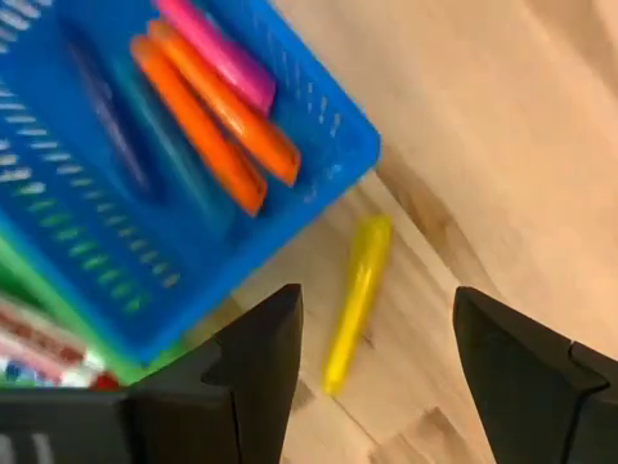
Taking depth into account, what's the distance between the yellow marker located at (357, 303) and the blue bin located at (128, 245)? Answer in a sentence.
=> The Euclidean distance from the yellow marker located at (357, 303) to the blue bin located at (128, 245) measures 10.1cm.
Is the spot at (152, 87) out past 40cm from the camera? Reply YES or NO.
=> NO
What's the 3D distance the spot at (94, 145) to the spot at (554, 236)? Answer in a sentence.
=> The real-world distance between the spot at (94, 145) and the spot at (554, 236) is approximately 21.1cm.
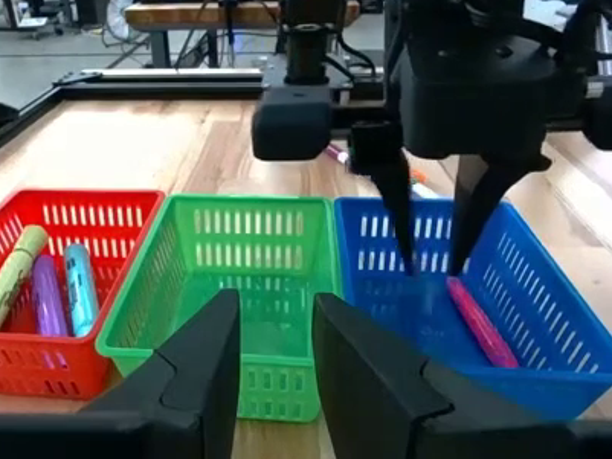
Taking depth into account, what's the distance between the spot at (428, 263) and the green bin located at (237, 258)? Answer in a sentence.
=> The Euclidean distance from the spot at (428, 263) to the green bin located at (237, 258) measures 13.4cm.
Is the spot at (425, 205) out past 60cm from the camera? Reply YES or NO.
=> NO
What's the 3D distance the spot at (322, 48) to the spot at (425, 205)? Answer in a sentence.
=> The real-world distance between the spot at (322, 48) and the spot at (425, 205) is approximately 41.8cm.
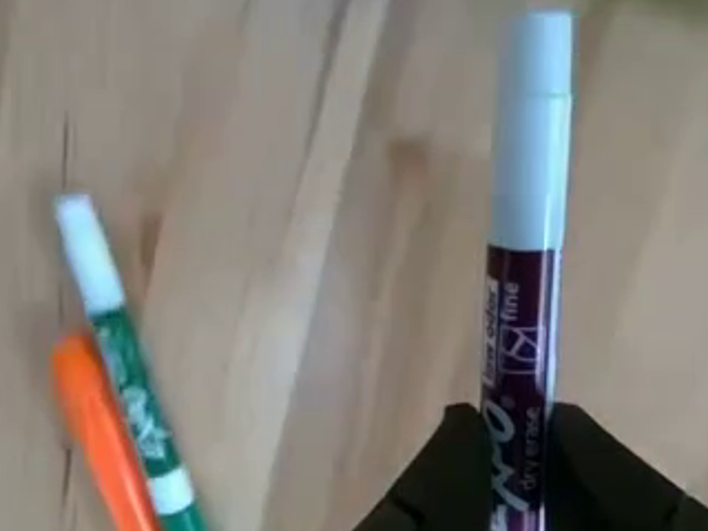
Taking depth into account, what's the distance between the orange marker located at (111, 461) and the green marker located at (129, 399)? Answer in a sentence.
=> The Euclidean distance from the orange marker located at (111, 461) to the green marker located at (129, 399) measures 1.9cm.
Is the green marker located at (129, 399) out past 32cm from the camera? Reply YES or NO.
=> NO
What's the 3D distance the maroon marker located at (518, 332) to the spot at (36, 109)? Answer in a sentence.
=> The real-world distance between the maroon marker located at (518, 332) and the spot at (36, 109) is approximately 15.5cm.
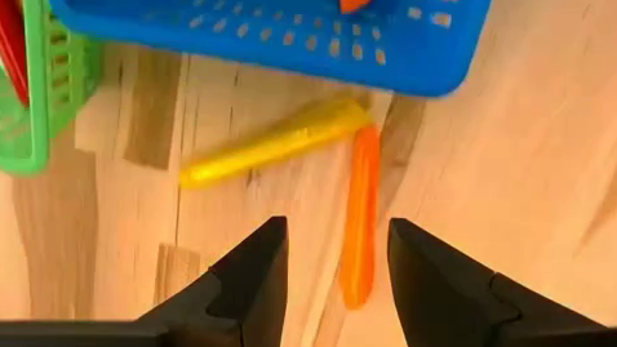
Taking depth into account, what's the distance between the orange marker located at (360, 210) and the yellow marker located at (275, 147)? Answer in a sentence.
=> The Euclidean distance from the orange marker located at (360, 210) to the yellow marker located at (275, 147) measures 4.8cm.
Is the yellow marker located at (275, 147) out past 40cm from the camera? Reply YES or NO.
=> NO
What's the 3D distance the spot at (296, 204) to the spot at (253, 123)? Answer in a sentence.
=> The real-world distance between the spot at (296, 204) and the spot at (253, 123) is approximately 4.3cm.
